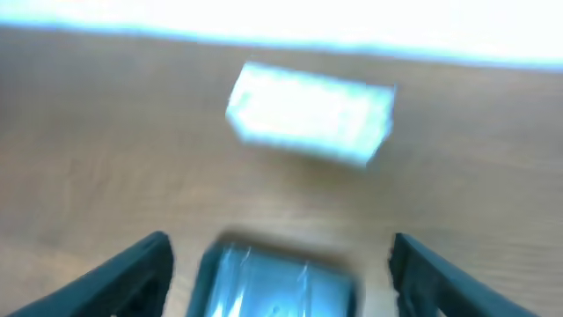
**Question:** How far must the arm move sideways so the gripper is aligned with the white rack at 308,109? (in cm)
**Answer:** 1.4 cm to the right

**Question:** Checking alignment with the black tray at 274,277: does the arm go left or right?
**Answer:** left

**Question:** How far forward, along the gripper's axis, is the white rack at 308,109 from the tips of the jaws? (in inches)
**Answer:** 9.1 in

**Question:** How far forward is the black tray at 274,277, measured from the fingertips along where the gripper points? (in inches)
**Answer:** 5.6 in

